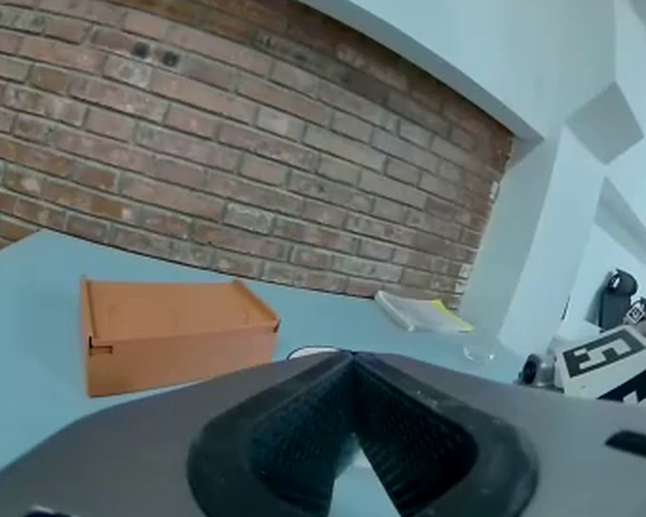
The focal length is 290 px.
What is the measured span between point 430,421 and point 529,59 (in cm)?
101.2

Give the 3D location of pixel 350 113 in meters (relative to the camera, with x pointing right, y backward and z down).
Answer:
(0.066, -0.654, -0.362)

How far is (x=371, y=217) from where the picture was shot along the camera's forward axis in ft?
2.510

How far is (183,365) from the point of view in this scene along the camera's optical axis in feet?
1.045

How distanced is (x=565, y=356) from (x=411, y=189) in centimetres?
67.2

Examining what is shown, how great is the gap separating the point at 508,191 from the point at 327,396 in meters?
1.019

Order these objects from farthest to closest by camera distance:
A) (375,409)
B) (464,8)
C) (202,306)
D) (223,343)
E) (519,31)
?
(519,31) → (464,8) → (202,306) → (223,343) → (375,409)

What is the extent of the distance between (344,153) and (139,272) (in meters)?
0.542

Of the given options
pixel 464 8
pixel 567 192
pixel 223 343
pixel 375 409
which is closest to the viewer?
pixel 375 409

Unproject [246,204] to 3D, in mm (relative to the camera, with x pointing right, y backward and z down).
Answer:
(-181, -652, -124)

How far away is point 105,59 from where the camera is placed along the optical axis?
0.450 meters

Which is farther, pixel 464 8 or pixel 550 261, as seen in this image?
pixel 550 261

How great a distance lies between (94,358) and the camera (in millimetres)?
242

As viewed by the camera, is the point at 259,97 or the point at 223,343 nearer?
the point at 223,343

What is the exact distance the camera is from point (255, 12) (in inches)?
19.96

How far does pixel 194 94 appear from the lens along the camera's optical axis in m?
0.538

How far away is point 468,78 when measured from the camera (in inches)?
22.92

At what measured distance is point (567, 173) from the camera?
2.378 feet

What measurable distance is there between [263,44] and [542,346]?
137.7 cm

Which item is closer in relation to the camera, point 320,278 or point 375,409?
point 375,409

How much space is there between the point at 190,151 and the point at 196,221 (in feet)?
0.521

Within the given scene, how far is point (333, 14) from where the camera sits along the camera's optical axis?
50.6cm

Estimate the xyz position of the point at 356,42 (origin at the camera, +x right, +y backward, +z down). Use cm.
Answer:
(7.8, -59.5, -53.9)
